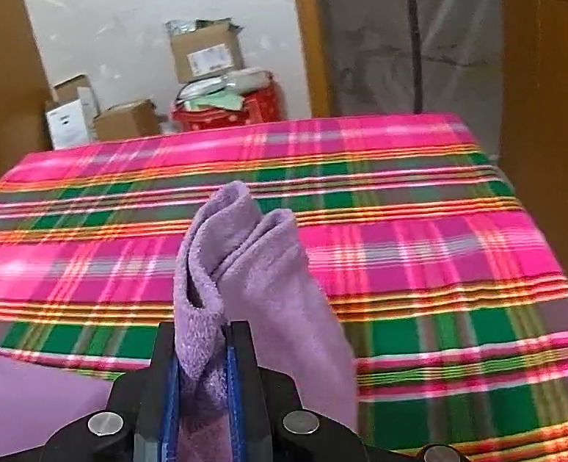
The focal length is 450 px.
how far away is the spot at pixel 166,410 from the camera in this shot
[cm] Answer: 7.9 cm.
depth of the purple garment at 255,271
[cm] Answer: 13.5 cm.
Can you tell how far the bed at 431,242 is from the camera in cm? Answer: 41.5 cm.
